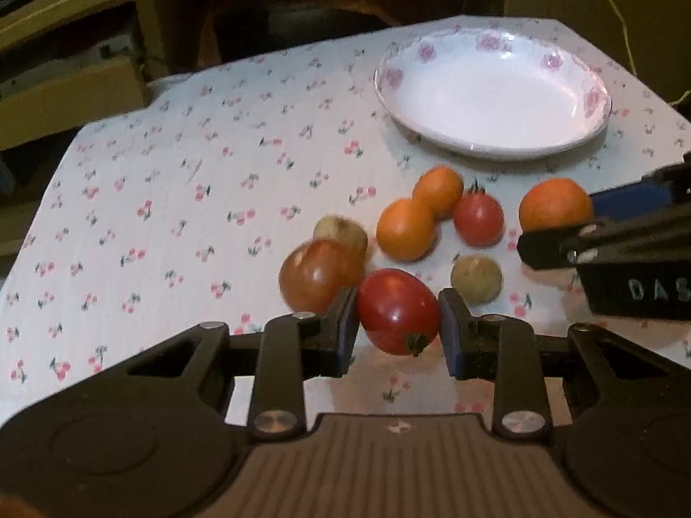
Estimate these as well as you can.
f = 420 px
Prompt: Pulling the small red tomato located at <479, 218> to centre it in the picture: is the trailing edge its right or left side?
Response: right

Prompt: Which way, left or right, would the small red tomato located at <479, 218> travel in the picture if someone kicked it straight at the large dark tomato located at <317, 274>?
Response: left

